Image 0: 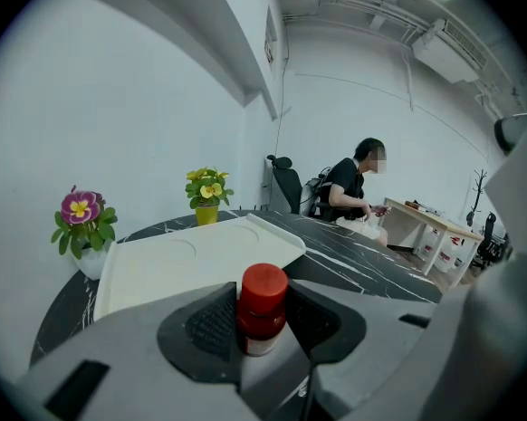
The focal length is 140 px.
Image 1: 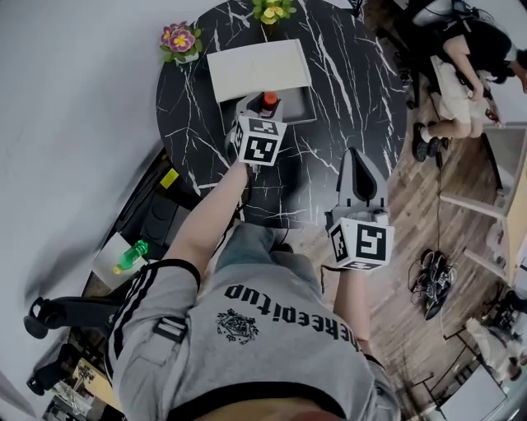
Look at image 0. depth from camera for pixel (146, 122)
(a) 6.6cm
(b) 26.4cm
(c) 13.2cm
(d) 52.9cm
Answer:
(b)
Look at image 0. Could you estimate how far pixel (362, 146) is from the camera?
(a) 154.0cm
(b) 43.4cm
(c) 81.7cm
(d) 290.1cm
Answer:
(c)
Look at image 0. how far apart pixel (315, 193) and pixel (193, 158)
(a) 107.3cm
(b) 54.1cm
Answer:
(a)
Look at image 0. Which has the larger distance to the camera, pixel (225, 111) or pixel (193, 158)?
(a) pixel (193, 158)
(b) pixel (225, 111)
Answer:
(b)
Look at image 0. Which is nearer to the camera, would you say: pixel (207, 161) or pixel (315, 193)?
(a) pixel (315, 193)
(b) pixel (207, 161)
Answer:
(b)
